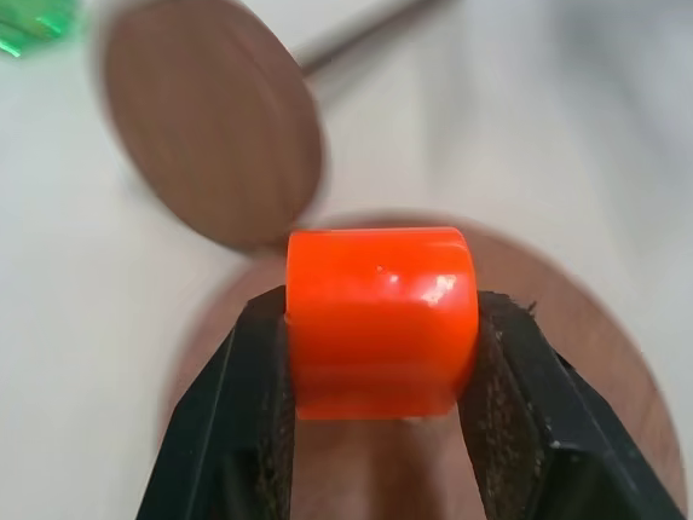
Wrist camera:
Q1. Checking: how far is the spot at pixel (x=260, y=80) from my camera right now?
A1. 13.7 cm.

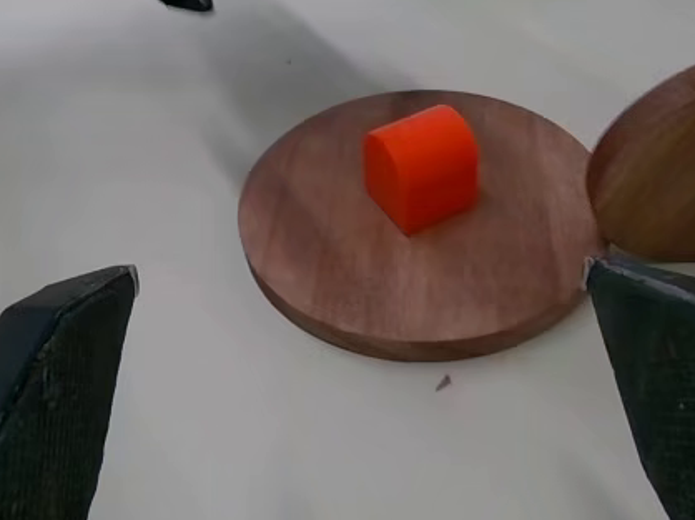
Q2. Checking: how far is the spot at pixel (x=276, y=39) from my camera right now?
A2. 37.2 cm.

